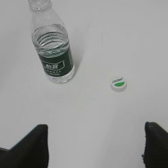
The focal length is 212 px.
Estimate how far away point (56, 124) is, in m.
0.370
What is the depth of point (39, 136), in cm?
10.3
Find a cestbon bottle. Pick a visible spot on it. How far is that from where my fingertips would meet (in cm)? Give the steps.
Where the fingertips would meet: pixel (96, 140), depth ≈ 12.1 cm
Cestbon bottle: pixel (50, 45), depth ≈ 33.9 cm
Forward = object depth - fingertip depth = 33.9 - 12.1 = 21.8 cm
Right of the fingertips ≈ -7.5 cm
Down from the fingertips ≈ -10.5 cm
Straight-line distance = √(forward² + right² + down²) = √(21.8² + (-7.5)² + (-10.5)²) = 25.3 cm
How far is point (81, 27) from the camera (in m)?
0.504
